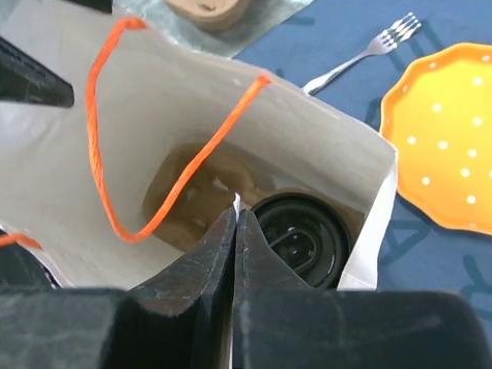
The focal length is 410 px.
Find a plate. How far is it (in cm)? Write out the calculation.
Position in the image: (478, 117)
Edge pixels: (478, 45), (478, 231)
Span in pixels = 231 - 45 = 186 px
Actual span: about 19.2 cm
Depth = focal length * actual span / span in pixels = 410 * 19.2 / 186 = 42.3 cm
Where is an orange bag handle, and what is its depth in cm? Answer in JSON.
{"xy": [125, 24], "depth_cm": 20.2}
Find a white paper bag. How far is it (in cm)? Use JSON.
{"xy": [12, 161], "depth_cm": 23.8}
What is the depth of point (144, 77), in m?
0.282
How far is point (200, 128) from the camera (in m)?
0.375
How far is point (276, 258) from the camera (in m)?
0.097
